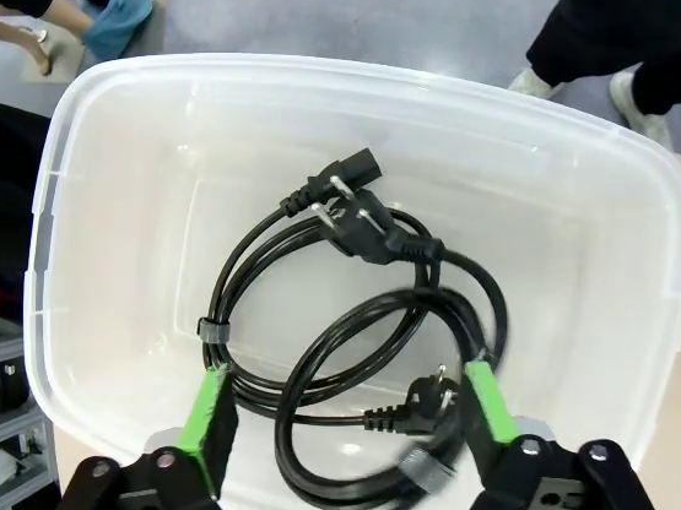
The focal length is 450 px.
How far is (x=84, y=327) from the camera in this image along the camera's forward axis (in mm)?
249

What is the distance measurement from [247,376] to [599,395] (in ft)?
0.700

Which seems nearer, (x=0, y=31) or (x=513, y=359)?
(x=513, y=359)

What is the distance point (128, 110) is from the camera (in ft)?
0.762

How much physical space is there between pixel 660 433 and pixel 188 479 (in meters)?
0.333

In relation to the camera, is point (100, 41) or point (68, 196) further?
point (100, 41)

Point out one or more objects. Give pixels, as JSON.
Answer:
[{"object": "clear plastic bin", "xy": [74, 209]}]

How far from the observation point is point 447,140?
8.75 inches

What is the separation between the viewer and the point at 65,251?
22.8cm

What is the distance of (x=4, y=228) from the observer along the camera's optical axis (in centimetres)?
78.8

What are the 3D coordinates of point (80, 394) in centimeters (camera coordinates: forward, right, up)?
(22.9, -15.8, -8.3)

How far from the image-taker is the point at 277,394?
27.7cm

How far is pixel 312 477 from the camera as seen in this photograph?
198mm

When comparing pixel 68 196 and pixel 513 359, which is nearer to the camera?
pixel 68 196

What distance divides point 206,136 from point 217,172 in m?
0.027

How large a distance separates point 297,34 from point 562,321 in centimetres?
122.0

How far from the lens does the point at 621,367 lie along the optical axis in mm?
178

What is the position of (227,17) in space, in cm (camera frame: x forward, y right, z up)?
(126.1, -36.4, 76.4)
